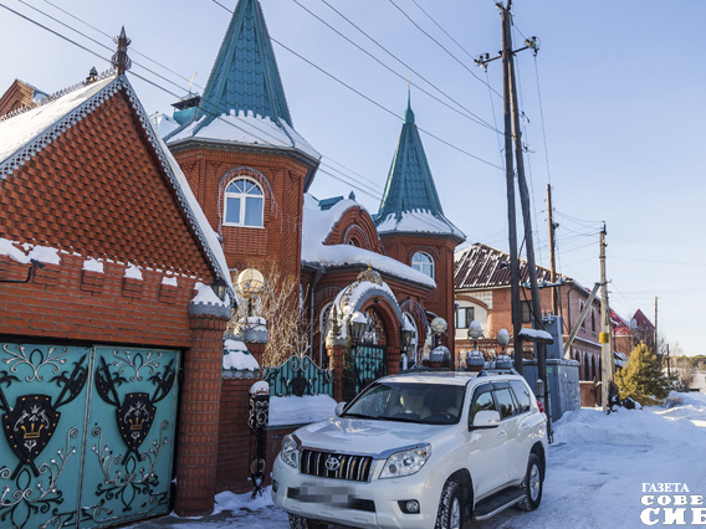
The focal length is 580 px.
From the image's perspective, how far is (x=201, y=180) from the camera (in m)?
17.1

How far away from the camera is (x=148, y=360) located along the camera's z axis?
22.1 ft

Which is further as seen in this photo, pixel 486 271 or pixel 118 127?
pixel 486 271

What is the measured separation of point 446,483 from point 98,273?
4111 millimetres

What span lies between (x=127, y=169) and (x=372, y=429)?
3.98 m

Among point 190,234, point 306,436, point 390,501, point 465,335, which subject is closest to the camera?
point 390,501

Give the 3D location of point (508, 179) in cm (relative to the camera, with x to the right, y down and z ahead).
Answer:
(432, -236, 1592)

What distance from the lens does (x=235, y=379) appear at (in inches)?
307

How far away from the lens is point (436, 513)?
5.11 meters

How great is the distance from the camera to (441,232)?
88.8 feet

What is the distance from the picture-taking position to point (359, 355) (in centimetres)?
1099

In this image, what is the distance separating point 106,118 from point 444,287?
876 inches

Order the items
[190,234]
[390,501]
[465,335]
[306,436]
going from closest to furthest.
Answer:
[390,501]
[306,436]
[190,234]
[465,335]

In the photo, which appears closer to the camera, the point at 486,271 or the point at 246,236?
the point at 246,236

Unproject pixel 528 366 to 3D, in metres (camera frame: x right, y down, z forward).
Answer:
(6.40, 3.73, 20.92)

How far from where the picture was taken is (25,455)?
544 centimetres

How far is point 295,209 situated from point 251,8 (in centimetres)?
743

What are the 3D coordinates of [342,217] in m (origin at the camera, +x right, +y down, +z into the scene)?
(-0.38, -1.70, 20.97)

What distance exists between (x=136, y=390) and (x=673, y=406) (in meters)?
35.6

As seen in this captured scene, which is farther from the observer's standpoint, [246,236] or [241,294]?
[246,236]

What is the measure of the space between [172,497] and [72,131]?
433 centimetres

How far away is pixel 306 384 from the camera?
9.53 m

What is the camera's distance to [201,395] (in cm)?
694
